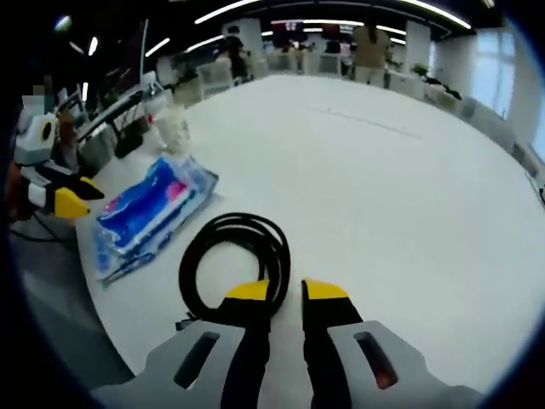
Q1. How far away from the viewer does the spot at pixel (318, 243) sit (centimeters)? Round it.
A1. about 16 centimeters

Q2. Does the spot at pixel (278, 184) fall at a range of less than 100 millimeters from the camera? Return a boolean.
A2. false

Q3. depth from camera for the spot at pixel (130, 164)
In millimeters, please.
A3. about 309 millimeters

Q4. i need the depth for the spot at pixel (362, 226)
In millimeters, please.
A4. about 167 millimeters

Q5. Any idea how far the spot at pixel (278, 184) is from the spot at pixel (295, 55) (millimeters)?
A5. about 2767 millimeters

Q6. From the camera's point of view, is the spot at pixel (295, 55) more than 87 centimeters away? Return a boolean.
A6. true

